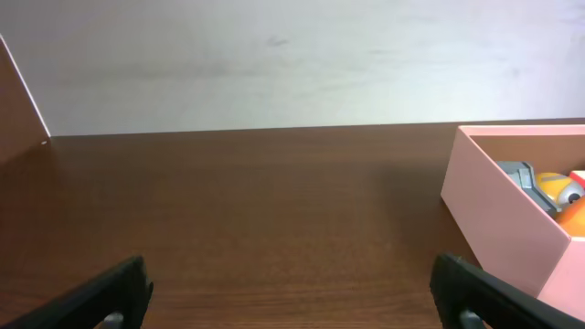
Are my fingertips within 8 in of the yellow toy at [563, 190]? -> nope
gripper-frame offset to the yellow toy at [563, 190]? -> 11.3 in to the right, 3.5 in down, 7.9 in forward
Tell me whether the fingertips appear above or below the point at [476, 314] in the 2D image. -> above
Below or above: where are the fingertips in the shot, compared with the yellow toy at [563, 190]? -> below
